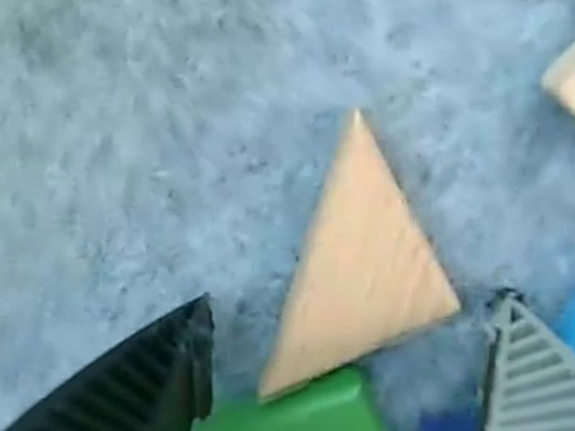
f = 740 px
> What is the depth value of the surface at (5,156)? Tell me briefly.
It's roughly 4.5 in from the lens.
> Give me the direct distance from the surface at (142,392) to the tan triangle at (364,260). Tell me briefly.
approx 1.5 in
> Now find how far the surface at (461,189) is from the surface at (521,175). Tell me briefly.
approx 0.3 in
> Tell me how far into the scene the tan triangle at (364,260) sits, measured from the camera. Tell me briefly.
Close to 4.5 in.
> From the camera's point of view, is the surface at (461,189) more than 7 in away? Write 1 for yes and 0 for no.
0
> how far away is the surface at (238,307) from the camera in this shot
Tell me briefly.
Roughly 4.9 in.
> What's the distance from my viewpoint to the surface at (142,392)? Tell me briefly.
It's 4.0 in away.
